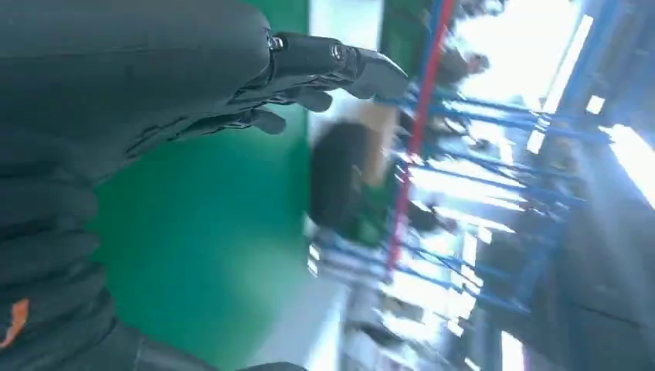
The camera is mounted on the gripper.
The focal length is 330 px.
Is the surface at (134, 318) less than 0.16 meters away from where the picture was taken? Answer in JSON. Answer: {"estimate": false}
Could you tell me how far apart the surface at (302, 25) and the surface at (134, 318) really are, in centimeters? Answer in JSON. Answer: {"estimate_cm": 51.8}
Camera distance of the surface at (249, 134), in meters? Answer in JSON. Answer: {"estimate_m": 0.530}
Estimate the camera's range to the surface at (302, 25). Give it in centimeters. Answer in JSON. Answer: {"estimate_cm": 58.2}
